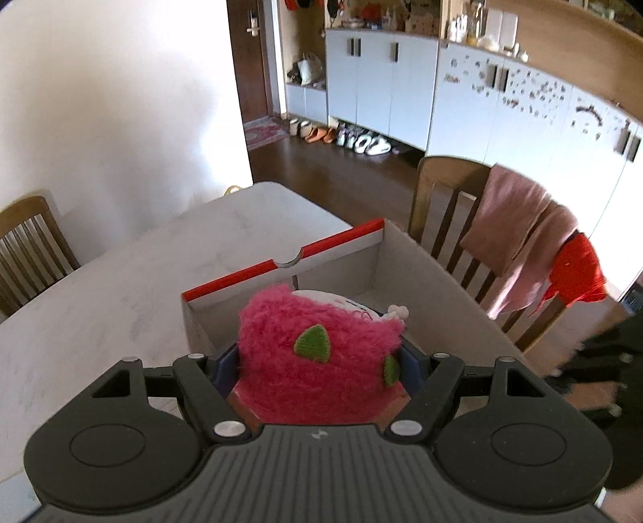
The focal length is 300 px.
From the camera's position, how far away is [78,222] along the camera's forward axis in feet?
2.81

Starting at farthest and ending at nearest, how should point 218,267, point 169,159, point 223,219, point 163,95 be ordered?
point 169,159 > point 163,95 > point 223,219 > point 218,267

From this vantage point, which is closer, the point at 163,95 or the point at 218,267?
the point at 218,267

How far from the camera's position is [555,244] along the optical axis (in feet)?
1.39

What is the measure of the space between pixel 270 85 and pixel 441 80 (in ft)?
5.96

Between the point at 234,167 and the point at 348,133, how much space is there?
1368 millimetres

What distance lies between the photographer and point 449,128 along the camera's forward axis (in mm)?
1582

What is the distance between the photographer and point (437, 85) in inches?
57.35

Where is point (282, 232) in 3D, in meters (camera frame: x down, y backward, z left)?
(-0.053, -0.441, 0.052)

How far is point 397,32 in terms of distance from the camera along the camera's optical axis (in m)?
1.43

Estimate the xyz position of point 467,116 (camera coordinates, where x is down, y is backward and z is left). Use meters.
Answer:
(-0.883, -1.436, -0.873)

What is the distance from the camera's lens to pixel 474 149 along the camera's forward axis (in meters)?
1.53

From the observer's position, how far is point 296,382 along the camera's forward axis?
112 mm

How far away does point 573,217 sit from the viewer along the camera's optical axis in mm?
396

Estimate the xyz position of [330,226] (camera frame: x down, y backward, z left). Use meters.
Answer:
(-0.063, -0.447, -0.019)

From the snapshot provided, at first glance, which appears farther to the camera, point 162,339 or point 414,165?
point 414,165

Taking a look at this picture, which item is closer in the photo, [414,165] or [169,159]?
[169,159]

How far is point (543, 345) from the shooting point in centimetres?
104.0

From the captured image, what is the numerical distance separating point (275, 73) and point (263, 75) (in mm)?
148

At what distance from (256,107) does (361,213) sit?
1.88 meters

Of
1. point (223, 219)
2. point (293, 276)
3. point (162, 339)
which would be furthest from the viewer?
point (223, 219)

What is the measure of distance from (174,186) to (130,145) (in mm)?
268

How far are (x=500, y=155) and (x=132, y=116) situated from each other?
1.80 m
